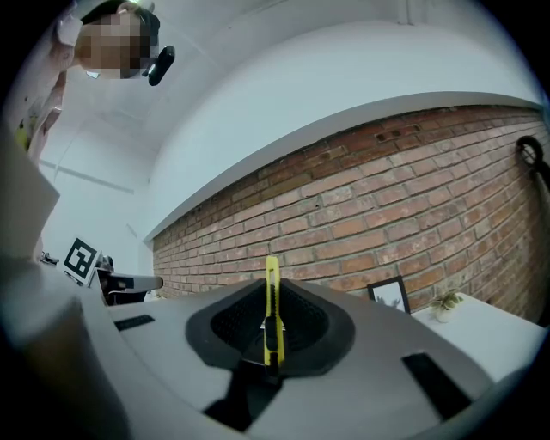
Where along the depth axis is the knife @ x=271, y=301, counting from the camera? Report lengths in metres. No need to be exact. Leave out the unit.

0.10

Out of the surface at x=229, y=164 and the surface at x=281, y=125, which one is the farther away?

surface at x=229, y=164

Which object, the surface at x=377, y=119 or the surface at x=234, y=191, has more distance to the camera?

surface at x=234, y=191

Say the depth of the surface at x=220, y=101. Report lengths in metres. No need to be exact. Leave out the unit.

0.78

Let me check the distance from the knife @ x=271, y=301 to the surface at x=220, y=101. Report lengths in metres. No need to be exact. Leave out the unit.

1.28

Tell me the distance from the viewpoint to the surface at x=233, y=304. Report lengths in metres. No need to be exact. Leave out the unit.

0.07

Camera-to-surface at x=346, y=141 range? Report lengths in metres. No need to be exact. Leave out the unit.

0.44

